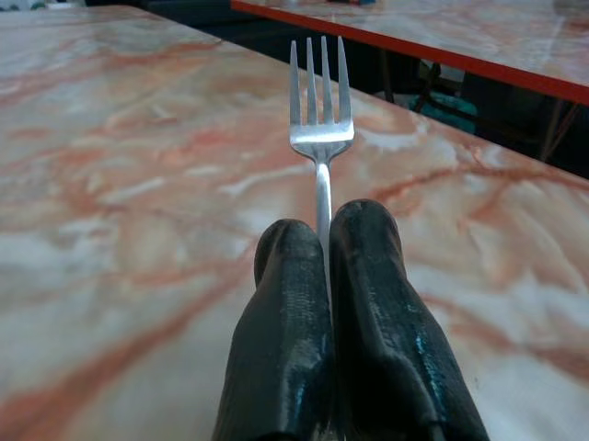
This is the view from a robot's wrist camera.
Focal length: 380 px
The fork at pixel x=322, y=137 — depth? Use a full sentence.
The distance from the camera to the fork at pixel x=322, y=137 is 13.9 cm.
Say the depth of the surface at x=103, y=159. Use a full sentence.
In this image, the depth of the surface at x=103, y=159 is roughly 25.7 cm.
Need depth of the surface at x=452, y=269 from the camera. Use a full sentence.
Along the camera's viewing axis, the surface at x=452, y=269 is 18.0 cm out.
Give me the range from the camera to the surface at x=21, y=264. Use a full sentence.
The estimated depth of the surface at x=21, y=264 from the camera is 17.8 cm.
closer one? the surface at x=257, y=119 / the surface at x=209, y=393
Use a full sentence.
Between the surface at x=257, y=119 and the surface at x=209, y=393, the lens is nearest to the surface at x=209, y=393.
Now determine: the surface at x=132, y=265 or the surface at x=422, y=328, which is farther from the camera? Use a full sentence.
Between the surface at x=422, y=328 and the surface at x=132, y=265, the one that lies farther from the camera is the surface at x=132, y=265.
